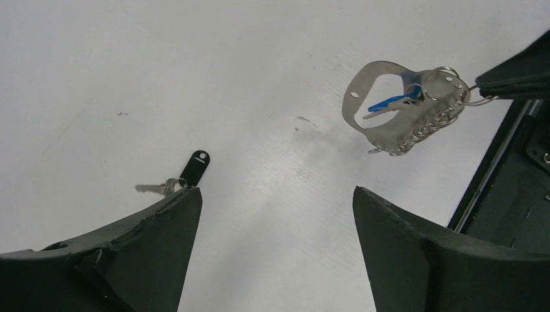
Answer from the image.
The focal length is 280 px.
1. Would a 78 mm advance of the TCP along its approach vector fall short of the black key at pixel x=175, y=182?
Yes
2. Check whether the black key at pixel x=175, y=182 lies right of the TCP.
No
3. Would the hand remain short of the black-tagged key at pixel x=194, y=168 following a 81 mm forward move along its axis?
Yes
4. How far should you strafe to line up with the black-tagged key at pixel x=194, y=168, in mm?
95 to the left
